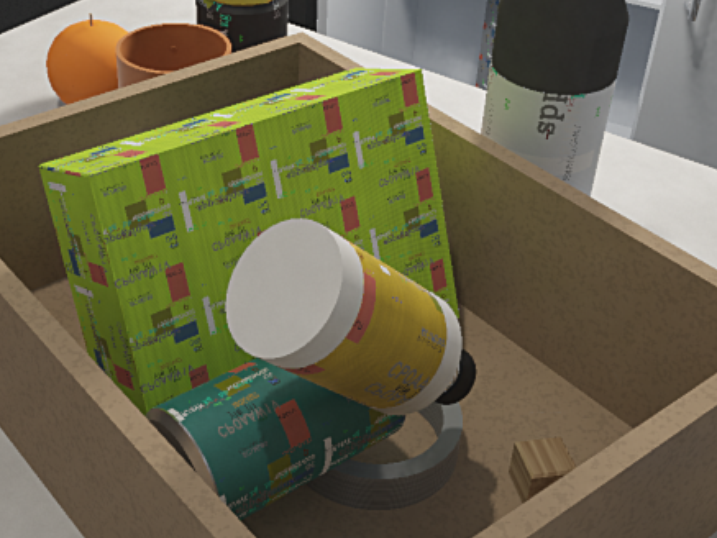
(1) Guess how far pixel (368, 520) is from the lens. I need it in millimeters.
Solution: It's about 575mm away.
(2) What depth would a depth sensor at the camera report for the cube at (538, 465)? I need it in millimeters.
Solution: Estimated at 579mm.
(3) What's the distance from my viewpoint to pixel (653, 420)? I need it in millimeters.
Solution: Depth: 479mm.
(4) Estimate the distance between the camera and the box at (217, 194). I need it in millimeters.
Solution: Its depth is about 544mm.
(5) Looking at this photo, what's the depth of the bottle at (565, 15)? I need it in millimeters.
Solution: Somewhere near 624mm.
